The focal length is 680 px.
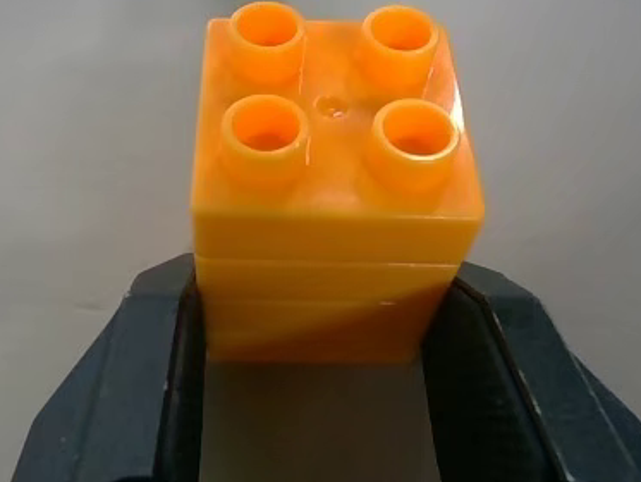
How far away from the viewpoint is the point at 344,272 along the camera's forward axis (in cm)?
8.3

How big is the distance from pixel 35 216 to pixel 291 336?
0.176 feet

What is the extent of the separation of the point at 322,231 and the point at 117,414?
3.0 cm

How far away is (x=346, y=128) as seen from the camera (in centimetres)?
8.3

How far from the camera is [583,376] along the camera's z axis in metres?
0.070

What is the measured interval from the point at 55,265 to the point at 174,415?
5.5cm

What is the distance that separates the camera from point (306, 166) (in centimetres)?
7.9

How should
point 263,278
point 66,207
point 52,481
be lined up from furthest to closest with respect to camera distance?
point 66,207 > point 263,278 > point 52,481

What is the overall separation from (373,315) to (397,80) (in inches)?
1.20

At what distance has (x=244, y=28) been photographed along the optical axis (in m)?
0.089

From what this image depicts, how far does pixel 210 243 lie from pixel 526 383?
37 mm

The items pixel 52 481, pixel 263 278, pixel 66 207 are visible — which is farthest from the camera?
pixel 66 207

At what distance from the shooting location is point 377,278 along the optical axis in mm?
84

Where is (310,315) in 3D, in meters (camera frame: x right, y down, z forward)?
(-0.002, 0.010, 0.090)

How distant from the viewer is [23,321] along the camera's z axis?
0.339 ft

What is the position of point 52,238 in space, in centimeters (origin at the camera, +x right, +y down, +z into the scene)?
(-4.6, 0.0, 11.3)

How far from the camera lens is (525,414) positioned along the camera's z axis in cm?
6.7

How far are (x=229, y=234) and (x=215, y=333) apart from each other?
0.022 meters

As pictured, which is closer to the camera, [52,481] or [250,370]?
[52,481]

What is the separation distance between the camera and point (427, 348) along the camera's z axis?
95mm

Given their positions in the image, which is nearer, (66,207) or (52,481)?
(52,481)

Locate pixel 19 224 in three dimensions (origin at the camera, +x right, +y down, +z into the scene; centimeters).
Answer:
(-5.3, -0.3, 11.5)
